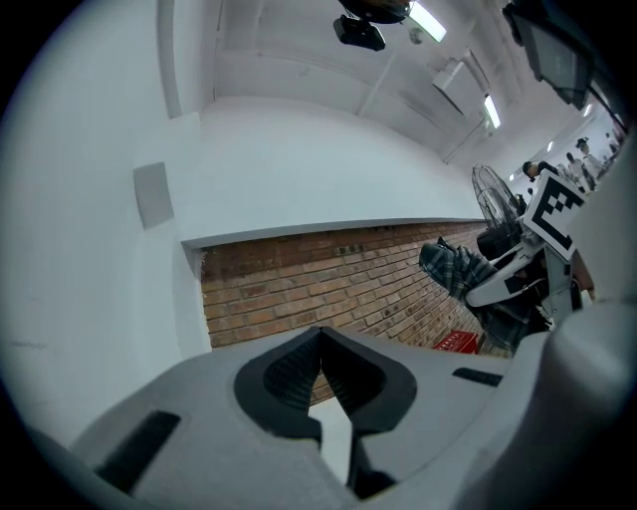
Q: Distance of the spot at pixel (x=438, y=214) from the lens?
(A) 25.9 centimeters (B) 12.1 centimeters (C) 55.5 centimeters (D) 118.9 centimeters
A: (D) 118.9 centimeters
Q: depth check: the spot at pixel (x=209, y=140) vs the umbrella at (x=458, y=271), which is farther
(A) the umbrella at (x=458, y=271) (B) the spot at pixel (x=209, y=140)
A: (B) the spot at pixel (x=209, y=140)
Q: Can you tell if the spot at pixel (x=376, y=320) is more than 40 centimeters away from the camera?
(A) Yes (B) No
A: (A) Yes
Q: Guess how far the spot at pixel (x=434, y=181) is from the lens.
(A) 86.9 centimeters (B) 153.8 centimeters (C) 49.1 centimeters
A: (B) 153.8 centimeters
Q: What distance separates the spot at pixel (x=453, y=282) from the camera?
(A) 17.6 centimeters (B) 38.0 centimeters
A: (A) 17.6 centimeters
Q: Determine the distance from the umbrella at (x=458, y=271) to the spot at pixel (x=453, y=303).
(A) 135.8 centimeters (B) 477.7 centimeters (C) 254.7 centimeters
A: (A) 135.8 centimeters
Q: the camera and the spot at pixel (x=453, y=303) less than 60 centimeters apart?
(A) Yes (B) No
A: (B) No
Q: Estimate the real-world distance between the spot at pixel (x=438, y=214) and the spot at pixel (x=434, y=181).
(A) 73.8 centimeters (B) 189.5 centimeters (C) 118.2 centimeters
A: (A) 73.8 centimeters
